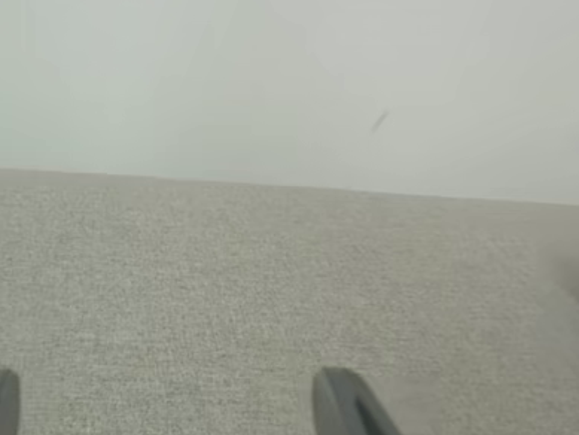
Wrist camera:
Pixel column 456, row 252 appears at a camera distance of 15in.
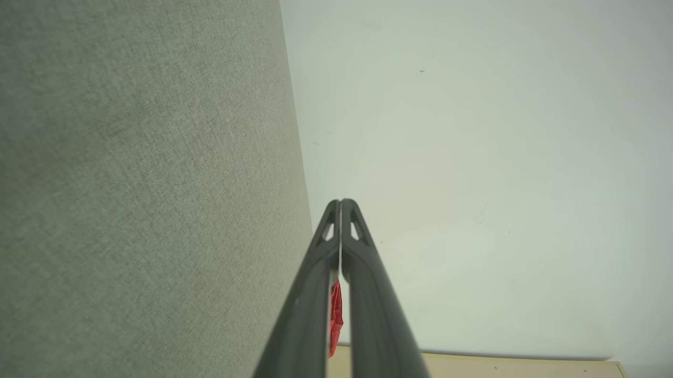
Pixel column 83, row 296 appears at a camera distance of 5in.
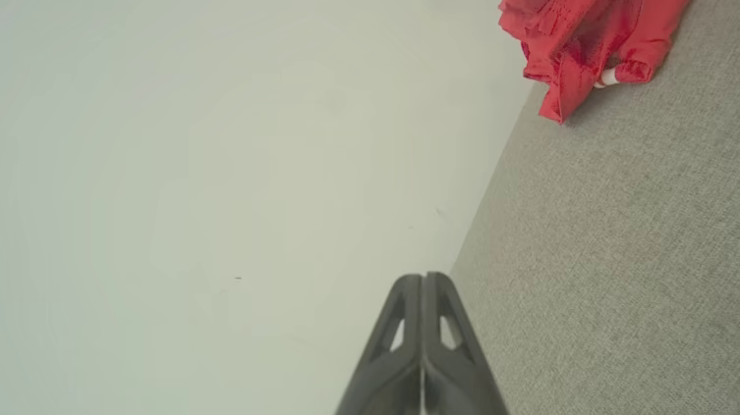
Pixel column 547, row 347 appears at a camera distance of 11in.
